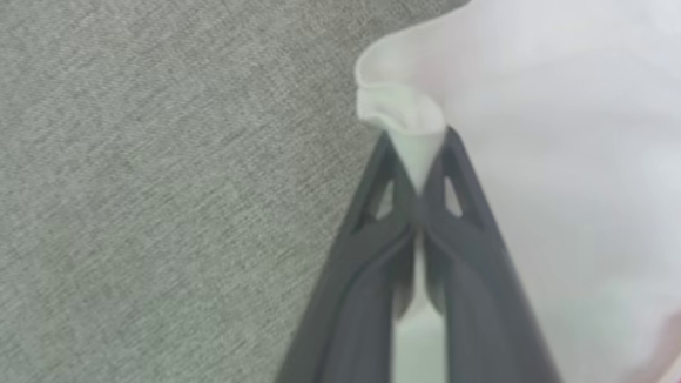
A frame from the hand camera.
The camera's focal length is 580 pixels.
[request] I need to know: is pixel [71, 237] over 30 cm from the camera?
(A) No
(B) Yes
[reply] A
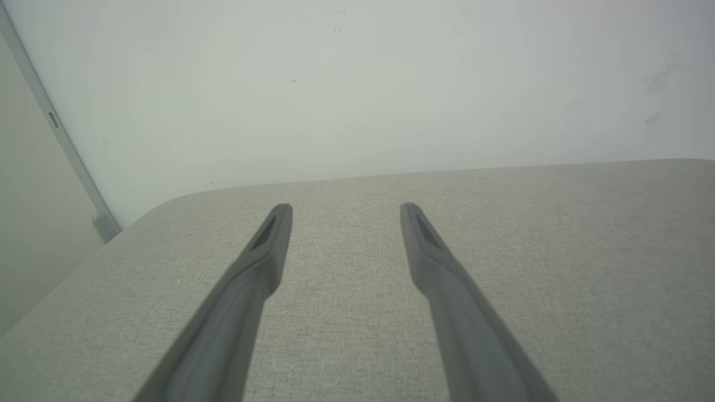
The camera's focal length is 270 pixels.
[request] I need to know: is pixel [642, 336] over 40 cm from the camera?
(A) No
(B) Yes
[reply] A
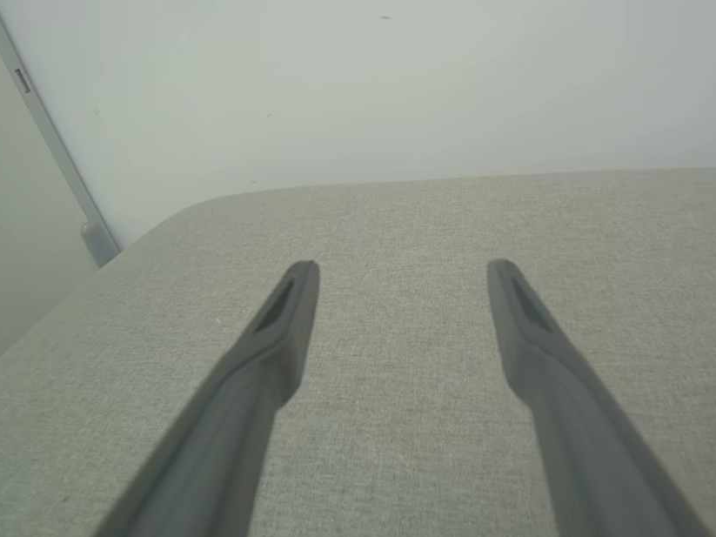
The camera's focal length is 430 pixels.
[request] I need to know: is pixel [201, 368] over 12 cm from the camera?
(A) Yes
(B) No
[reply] A
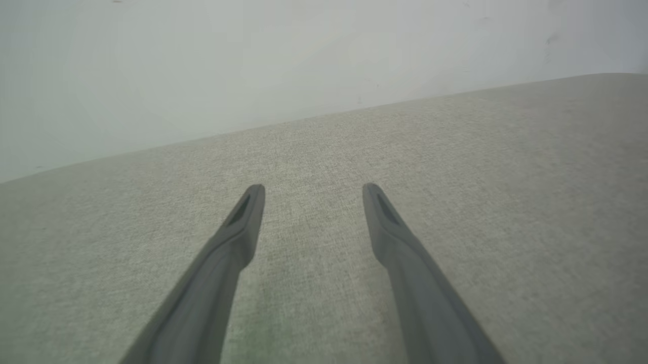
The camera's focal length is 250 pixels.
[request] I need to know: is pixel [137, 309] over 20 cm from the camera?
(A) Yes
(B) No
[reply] B
